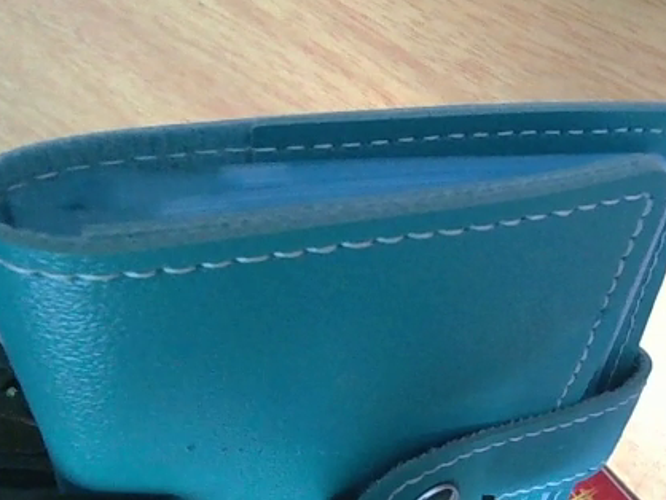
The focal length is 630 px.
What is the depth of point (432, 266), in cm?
6.9
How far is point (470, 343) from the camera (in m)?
0.079
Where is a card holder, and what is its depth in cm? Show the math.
Position in the image: (311, 332)
Edges: (41, 432), (653, 104)
Size in the image = sqrt((653 - 41)^2 + (432 - 104)^2) = 694 px
Real size ≈ 8.0 cm
Depth = focal length * real size / size in the image = 630 * 8.0 / 694 = 7.3 cm
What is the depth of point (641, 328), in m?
0.094
